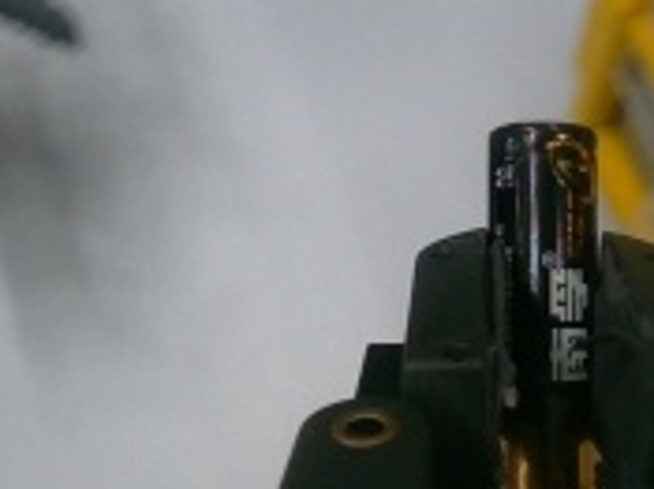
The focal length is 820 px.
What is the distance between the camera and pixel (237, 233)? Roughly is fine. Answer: Depth: 44 centimeters.
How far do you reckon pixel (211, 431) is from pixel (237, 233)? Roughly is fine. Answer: Just about 10 centimeters.
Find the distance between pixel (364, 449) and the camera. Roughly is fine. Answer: Approximately 6 centimeters.
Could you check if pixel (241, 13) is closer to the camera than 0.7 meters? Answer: yes
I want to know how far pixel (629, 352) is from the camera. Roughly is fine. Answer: Maybe 7 centimeters.
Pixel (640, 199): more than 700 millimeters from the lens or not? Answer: no
